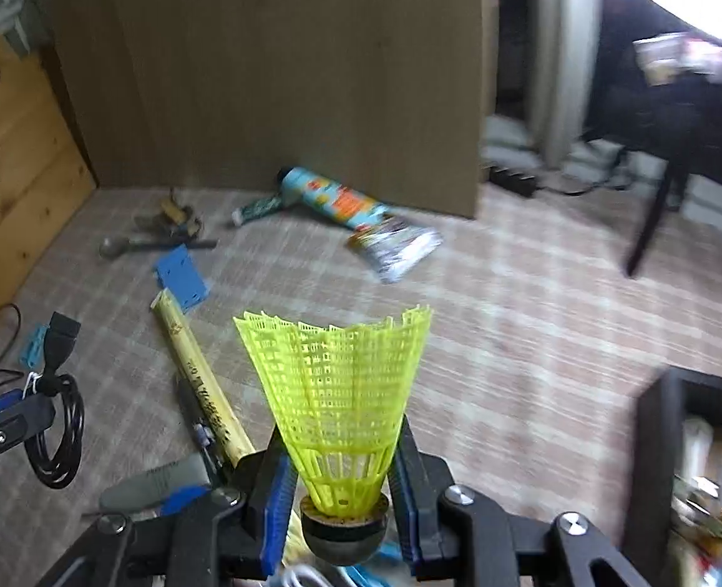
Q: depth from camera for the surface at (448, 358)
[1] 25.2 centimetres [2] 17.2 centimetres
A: [1]
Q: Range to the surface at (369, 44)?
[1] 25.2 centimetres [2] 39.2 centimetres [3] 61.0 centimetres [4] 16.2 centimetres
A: [1]
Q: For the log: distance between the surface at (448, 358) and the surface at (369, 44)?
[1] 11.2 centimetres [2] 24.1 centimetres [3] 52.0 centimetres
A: [2]
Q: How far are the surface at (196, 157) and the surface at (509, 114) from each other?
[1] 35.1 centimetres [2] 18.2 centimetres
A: [1]
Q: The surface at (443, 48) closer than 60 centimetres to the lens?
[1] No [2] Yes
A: [2]
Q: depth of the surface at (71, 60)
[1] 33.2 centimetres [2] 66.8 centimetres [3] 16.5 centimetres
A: [1]
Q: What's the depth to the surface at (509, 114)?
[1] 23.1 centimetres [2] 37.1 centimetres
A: [2]
